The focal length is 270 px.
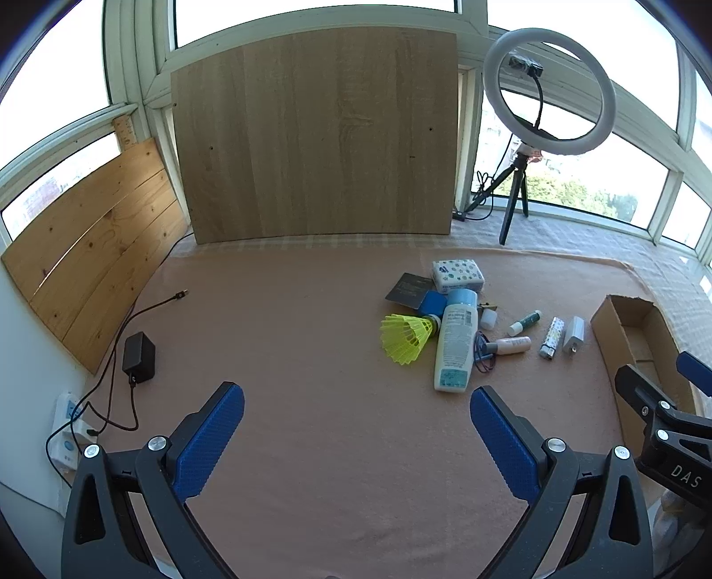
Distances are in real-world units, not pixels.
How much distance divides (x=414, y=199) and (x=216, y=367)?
0.44 meters

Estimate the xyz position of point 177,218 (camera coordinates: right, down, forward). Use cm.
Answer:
(-44.3, -18.2, 56.4)

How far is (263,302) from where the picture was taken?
408mm

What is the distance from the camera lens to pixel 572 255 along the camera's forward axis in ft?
1.54

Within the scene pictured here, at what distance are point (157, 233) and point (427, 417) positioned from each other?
0.63 m

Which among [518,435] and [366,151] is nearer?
[518,435]

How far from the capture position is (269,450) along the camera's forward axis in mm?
249

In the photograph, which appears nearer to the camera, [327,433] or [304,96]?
[327,433]

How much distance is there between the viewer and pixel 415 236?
1.722 feet

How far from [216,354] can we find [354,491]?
253 mm

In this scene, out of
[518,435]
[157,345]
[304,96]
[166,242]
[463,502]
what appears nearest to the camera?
[518,435]

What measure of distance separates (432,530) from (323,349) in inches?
9.95

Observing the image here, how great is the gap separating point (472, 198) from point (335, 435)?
0.56m

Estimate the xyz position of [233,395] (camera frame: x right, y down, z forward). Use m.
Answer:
(-0.048, 0.041, 0.094)

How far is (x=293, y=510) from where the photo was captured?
0.661 ft

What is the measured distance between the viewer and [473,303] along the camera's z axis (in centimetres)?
34.5

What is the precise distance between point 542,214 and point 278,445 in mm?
780

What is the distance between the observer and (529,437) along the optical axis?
6.5 centimetres

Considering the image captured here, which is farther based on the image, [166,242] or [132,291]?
[166,242]

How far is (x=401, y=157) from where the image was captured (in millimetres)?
448

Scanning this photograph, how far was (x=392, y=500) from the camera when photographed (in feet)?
0.68

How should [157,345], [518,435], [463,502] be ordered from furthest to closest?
[157,345] → [463,502] → [518,435]

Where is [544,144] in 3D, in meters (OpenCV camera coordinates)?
(0.357, -0.283, 0.379)
